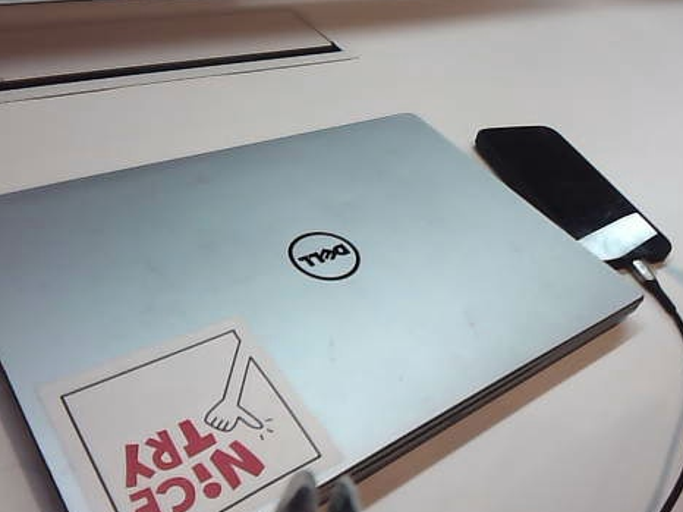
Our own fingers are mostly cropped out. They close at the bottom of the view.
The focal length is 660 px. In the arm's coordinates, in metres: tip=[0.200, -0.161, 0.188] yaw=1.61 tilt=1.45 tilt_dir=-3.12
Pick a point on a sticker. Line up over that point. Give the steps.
Sticker: at (186, 437)
Spot straight below the gripper: below the image
Offset right in the image ≈ -0.048 m
Offset up in the image ≈ 0.116 m
Image right, in the arm's axes = (cos(yaw), sin(yaw)) = (cos(1.61), sin(1.61)) = (-0.039, 0.999)
Image up, in the arm's axes = (-sin(yaw), cos(yaw)) = (-0.999, -0.039)
Move = offset right × image right + offset up × image up = -0.048 × (-0.039, 0.999) + 0.116 × (-0.999, -0.039) = (-0.114, -0.052) m
Target = tip + move = (0.200, -0.161) + (-0.114, -0.052) = (0.086, -0.213) m
Distance to move = √((-0.114)² + (-0.052)²) = 0.125 m
Already lined up (within 0.02 m)? 0.125 ≥ 0.02, so no
